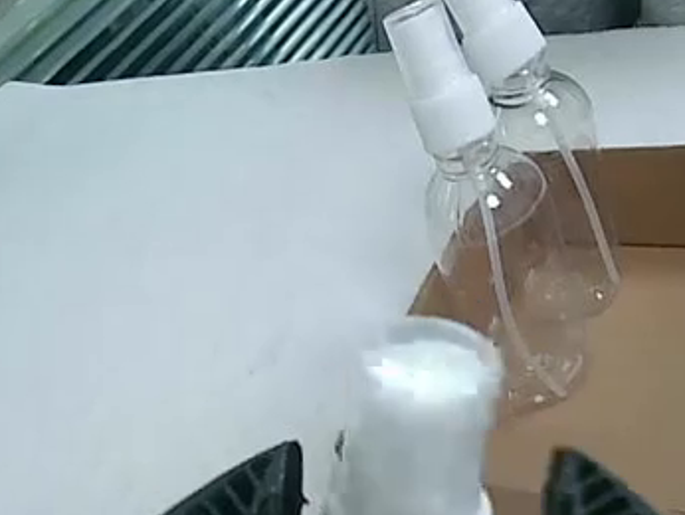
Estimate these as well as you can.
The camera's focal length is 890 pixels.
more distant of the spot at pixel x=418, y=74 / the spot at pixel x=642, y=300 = the spot at pixel x=642, y=300
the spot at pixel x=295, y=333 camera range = 40.6 cm
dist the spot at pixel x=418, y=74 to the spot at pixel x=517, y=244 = 6.8 cm
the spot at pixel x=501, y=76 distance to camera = 29.4 cm
